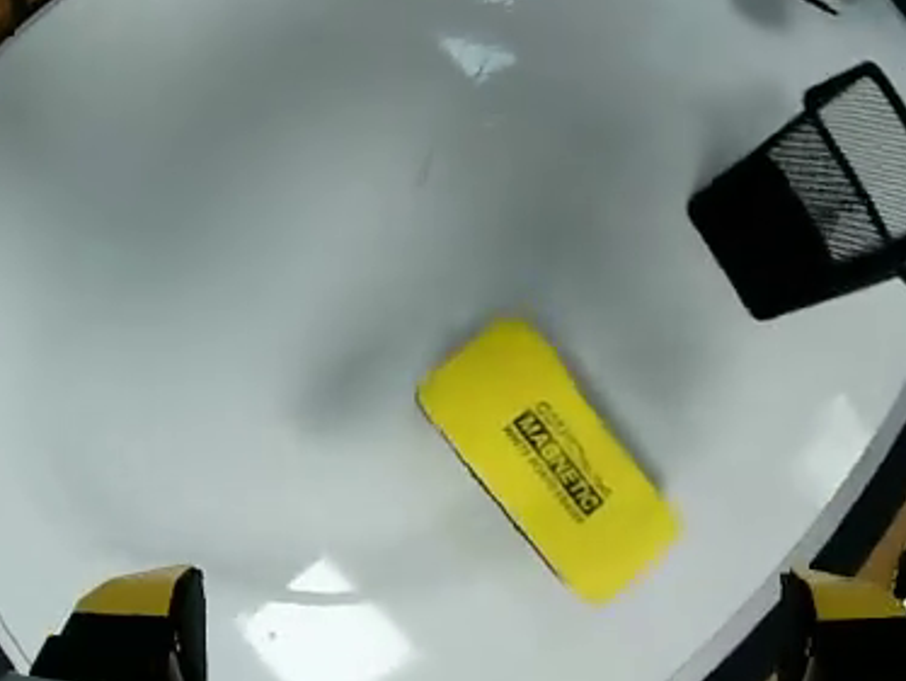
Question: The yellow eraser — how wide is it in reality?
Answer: 0.047 m

